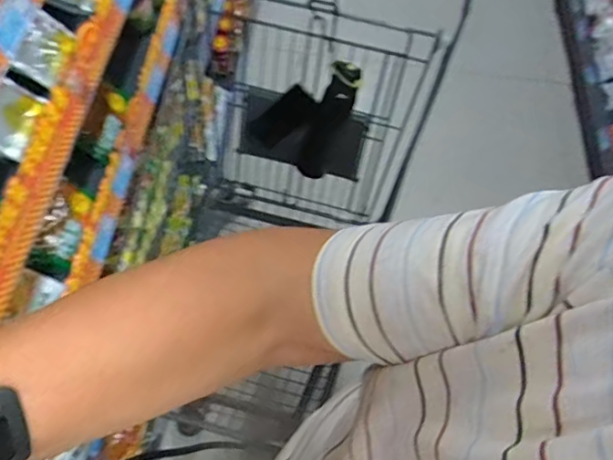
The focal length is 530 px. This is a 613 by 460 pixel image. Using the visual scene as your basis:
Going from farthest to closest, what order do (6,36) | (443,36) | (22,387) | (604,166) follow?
(604,166) → (443,36) → (6,36) → (22,387)

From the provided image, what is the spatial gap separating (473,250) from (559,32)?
1779mm

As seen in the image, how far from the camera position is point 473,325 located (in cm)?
23.8

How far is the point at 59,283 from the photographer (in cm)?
79.9

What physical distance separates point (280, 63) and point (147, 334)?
85.3cm

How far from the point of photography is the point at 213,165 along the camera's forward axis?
1.375 meters

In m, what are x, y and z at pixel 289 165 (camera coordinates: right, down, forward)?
(-0.037, -0.140, 1.155)

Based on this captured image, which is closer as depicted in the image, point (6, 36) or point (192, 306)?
point (192, 306)

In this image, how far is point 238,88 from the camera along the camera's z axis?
1.079m

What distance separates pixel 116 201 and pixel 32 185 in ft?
0.903

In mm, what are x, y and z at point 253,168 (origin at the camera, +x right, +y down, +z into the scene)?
(-120, -139, 1196)

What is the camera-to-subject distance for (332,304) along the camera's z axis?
27.9cm

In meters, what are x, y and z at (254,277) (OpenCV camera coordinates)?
(-0.029, 0.026, 0.296)

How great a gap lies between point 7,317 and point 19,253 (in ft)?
0.474

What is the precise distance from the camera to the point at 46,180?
26.76 inches

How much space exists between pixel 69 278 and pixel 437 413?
27.87 inches

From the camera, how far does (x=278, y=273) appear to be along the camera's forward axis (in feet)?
0.987

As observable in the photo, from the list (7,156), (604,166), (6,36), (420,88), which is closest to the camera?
(6,36)

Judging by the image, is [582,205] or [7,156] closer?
[582,205]

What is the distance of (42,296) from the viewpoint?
771 millimetres

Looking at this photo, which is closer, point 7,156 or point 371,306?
point 371,306

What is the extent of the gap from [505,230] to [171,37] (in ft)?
3.231

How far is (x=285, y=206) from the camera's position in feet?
4.167
